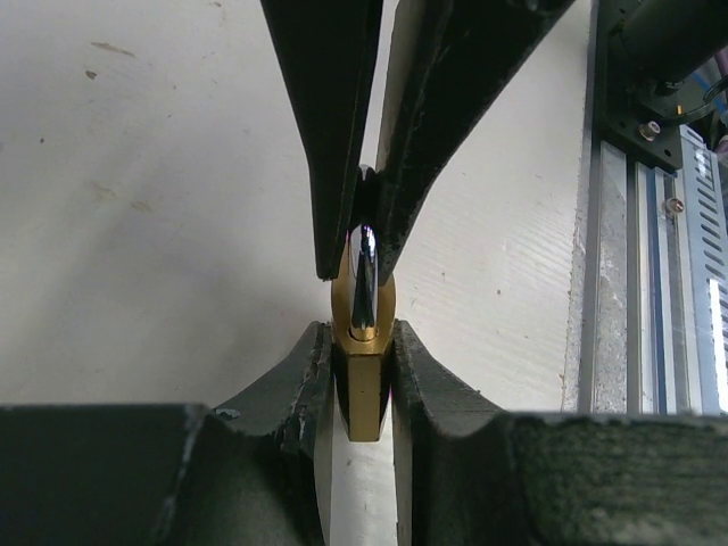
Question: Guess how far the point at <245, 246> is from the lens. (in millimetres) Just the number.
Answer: 168

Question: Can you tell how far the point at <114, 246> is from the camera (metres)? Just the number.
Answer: 0.150

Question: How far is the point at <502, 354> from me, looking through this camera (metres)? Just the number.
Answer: 0.192

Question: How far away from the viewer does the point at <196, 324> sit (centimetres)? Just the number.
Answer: 15.0

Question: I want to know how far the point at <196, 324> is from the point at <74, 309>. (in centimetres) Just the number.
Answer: 3.7

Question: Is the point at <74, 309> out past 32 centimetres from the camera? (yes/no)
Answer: No

